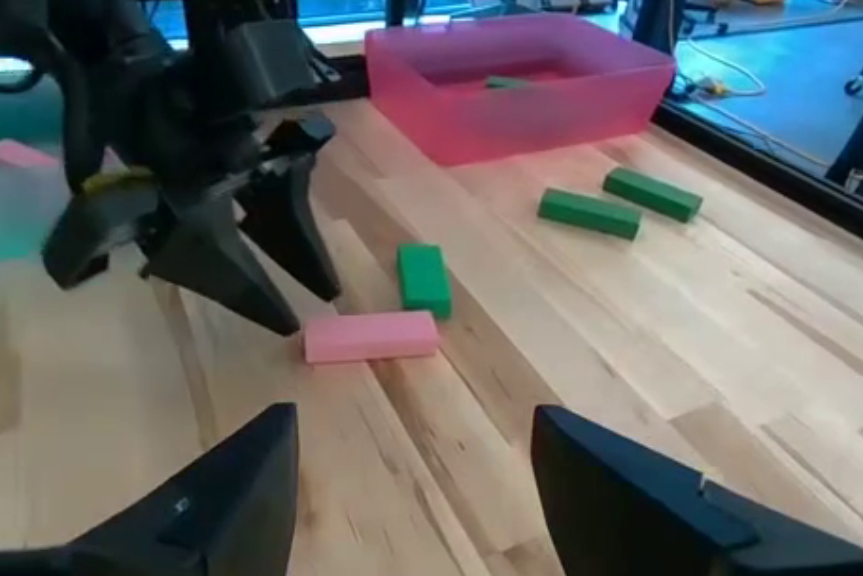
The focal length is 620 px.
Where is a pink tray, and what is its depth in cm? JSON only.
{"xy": [463, 51], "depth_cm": 67.0}
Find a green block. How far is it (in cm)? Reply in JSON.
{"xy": [665, 199], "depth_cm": 48.1}
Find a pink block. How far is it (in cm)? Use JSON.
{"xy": [371, 335], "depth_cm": 35.0}
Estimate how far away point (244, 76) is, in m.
0.259
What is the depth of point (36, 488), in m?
0.282
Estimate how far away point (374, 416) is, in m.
0.321
